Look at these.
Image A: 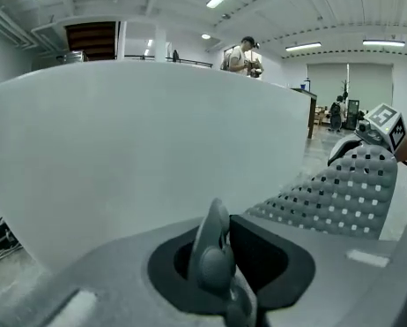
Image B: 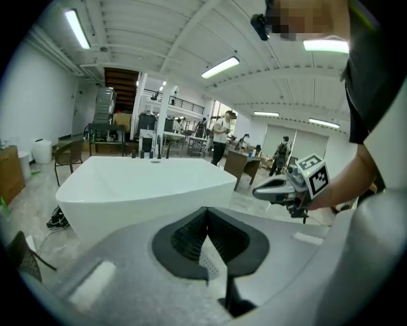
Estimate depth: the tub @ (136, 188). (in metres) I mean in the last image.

0.50

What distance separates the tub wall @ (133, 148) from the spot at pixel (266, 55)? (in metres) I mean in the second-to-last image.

5.89

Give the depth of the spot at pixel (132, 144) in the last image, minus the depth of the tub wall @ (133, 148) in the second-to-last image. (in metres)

2.27

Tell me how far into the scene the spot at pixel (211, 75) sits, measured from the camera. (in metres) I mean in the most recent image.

1.93

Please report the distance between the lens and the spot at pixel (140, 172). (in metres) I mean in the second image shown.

0.70

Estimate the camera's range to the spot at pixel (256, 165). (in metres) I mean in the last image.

2.17

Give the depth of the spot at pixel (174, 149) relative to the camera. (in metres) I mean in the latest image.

3.38

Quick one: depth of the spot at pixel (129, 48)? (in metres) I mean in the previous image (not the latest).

5.36

